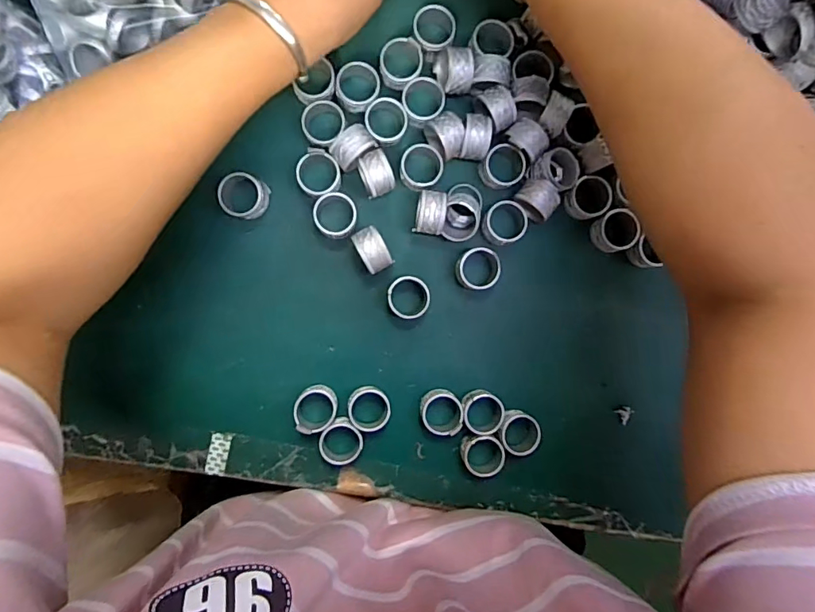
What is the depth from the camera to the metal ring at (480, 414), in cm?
32.6
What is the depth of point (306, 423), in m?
0.311
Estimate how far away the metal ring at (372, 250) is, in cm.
31.5
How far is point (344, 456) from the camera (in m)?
0.314
